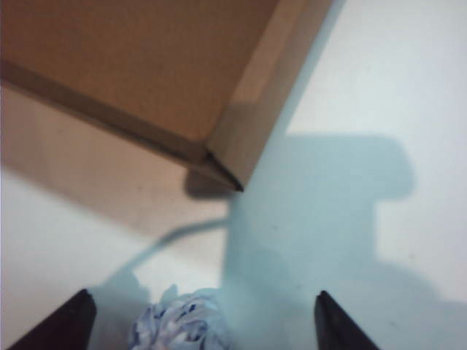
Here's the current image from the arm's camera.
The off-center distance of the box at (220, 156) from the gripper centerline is 0.6 cm to the right.
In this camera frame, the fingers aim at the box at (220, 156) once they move up.
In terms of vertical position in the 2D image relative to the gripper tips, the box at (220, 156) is further up.
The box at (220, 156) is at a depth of 6.4 cm.
